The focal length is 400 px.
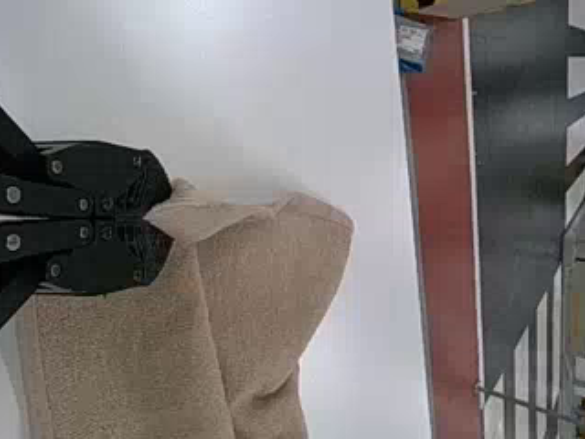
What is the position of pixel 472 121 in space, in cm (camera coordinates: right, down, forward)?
(130.5, -71.0, 280.0)

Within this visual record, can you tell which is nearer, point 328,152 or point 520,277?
point 328,152

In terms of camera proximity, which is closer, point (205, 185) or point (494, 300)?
point (205, 185)

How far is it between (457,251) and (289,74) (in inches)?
105.11

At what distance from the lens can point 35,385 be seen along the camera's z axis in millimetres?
218

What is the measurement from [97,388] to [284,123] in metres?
0.23

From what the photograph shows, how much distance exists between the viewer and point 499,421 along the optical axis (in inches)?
147.18

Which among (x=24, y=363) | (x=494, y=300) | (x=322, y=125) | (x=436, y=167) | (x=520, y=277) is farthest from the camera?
(x=520, y=277)

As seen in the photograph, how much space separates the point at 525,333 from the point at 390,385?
183.59 inches

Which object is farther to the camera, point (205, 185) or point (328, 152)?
point (328, 152)

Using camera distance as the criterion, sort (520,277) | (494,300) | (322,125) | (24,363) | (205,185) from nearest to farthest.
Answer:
(24,363)
(205,185)
(322,125)
(494,300)
(520,277)

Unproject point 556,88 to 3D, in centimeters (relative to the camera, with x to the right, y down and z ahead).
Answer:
(332.4, -164.7, 479.1)

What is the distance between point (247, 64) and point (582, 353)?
9016 mm

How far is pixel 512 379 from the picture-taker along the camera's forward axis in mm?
4015

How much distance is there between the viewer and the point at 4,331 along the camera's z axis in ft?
0.69

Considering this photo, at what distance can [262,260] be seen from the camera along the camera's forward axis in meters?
0.32

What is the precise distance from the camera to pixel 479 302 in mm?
3119

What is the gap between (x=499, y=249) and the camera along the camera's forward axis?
3.45 m

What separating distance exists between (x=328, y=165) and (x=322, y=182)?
1.8 centimetres

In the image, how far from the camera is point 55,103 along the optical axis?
218 mm

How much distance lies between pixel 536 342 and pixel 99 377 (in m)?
5.64

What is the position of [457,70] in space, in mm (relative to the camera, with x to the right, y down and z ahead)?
(1096, -988, 2559)

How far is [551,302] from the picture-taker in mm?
5197
